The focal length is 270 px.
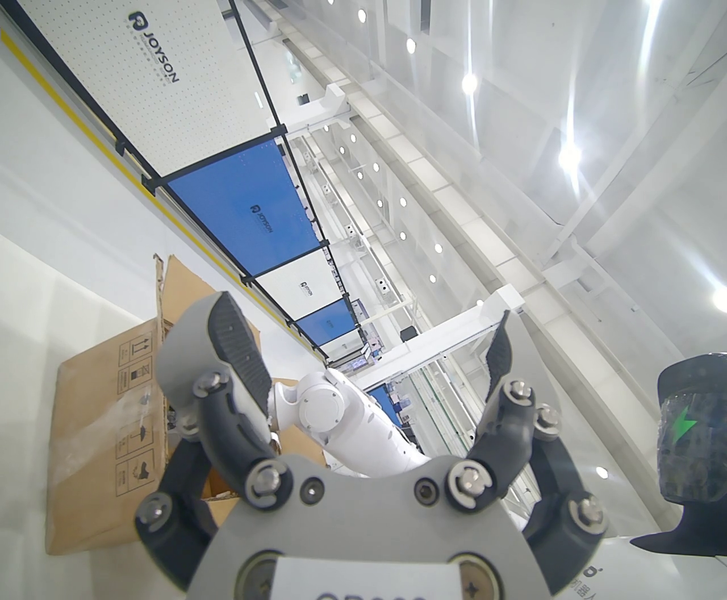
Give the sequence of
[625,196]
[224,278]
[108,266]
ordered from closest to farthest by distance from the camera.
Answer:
[108,266]
[224,278]
[625,196]

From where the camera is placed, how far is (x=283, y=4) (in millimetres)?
10216

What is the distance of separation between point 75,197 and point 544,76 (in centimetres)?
663.5

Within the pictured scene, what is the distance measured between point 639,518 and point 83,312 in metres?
10.945

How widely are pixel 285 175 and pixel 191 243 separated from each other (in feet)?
3.515

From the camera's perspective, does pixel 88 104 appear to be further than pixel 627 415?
No

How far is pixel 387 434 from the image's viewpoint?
1.564 ft

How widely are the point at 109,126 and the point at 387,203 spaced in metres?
9.586

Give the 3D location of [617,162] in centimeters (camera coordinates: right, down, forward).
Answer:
(414.0, -230.5, 424.3)

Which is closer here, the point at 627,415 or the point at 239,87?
the point at 239,87

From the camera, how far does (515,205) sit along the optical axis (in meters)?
6.957

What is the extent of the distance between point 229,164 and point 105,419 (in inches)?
98.72

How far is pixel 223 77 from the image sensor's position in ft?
5.759

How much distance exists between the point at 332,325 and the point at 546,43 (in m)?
6.156

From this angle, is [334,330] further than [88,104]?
Yes

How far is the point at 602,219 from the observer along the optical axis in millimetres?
5244

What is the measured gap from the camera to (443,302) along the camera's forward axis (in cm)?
988.2

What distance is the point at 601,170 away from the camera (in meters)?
4.635

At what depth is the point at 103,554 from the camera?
28.6 centimetres

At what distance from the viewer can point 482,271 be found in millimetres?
8403

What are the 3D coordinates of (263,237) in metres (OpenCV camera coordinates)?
(-1.197, -0.698, 3.015)

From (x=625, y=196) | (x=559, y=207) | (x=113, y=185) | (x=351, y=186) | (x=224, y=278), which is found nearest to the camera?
(x=113, y=185)

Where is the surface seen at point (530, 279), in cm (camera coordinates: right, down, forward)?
(445.7, -57.2, 746.6)
